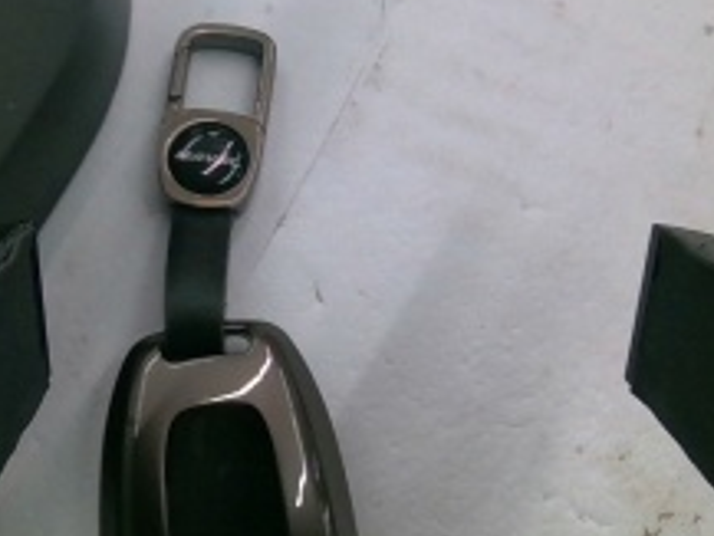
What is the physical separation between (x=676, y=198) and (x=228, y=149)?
95mm

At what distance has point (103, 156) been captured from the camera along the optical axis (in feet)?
0.456

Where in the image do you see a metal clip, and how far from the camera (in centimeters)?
(218, 100), 14.7 centimeters

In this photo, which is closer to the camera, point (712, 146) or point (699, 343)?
point (699, 343)

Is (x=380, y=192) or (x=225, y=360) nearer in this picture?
(x=225, y=360)

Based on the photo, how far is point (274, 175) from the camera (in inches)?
5.73

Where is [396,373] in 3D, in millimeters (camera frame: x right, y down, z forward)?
(7, 20, 140)

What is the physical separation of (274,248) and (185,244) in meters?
0.020

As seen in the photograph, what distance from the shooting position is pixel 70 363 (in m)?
0.129

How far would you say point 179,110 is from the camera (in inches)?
5.56

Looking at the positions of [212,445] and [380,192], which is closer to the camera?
[212,445]

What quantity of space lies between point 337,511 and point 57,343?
0.194ft

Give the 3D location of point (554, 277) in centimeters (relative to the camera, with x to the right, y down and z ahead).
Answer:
(3.9, 0.2, 15.1)

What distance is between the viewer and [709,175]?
0.163 m

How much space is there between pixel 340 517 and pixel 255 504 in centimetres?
1.4

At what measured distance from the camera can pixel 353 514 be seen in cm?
12.0

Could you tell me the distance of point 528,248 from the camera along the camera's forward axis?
0.497ft

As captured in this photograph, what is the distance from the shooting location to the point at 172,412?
11.4 centimetres
